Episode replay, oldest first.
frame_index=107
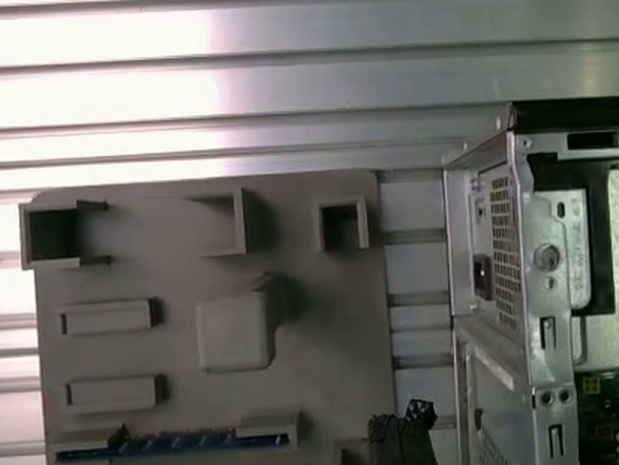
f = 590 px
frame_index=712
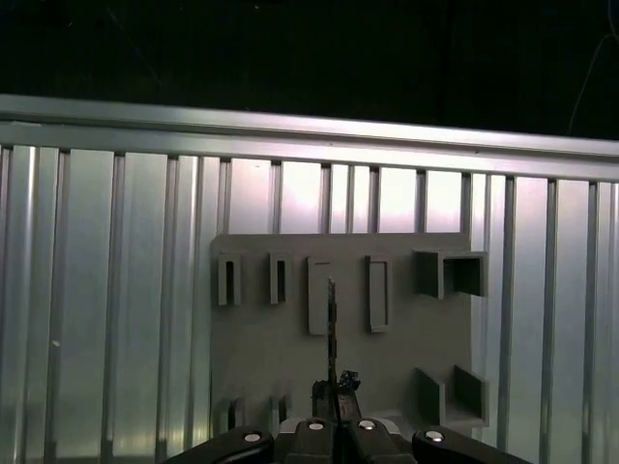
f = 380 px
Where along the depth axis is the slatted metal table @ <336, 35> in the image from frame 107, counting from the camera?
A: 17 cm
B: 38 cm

B

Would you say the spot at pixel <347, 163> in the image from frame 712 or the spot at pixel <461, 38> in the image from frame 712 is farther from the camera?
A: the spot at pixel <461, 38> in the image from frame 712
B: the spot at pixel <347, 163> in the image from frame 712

A

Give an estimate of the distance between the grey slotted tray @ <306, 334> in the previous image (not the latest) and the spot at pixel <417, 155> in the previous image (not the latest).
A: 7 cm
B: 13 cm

B

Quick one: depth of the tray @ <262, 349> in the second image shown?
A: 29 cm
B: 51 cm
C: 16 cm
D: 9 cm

A

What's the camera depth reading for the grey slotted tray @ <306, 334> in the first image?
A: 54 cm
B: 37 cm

B

